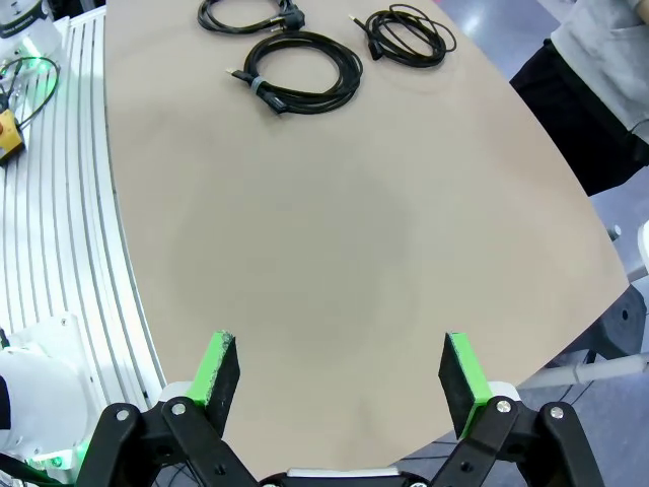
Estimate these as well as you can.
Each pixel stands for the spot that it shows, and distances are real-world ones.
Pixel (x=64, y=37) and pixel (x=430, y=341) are 40.9 in apart.
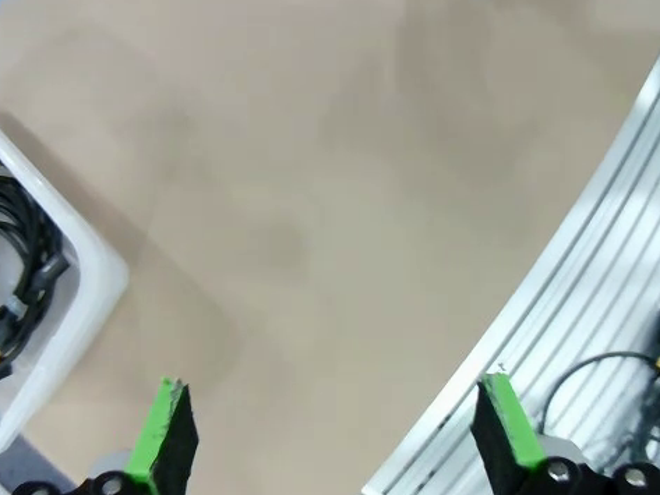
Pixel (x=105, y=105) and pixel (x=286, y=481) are 14.5 in apart.
